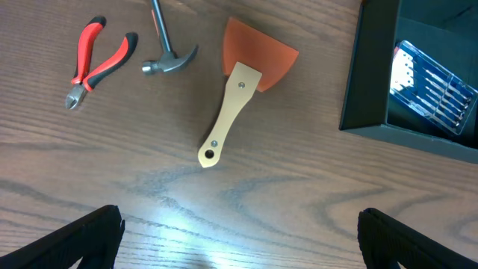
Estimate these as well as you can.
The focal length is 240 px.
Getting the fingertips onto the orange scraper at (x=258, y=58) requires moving 0.021 metres to the right, 0.025 metres up and 0.236 metres forward.
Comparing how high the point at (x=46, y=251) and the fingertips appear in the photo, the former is lower.
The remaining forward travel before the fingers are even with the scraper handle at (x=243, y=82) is 0.211 metres.
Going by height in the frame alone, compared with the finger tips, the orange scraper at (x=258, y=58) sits higher.
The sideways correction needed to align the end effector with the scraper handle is 0.003 metres to the right.
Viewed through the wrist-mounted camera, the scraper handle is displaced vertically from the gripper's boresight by 0.002 metres up.
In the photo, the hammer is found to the left of the gripper.
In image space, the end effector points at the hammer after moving up.
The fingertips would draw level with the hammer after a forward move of 0.216 metres.
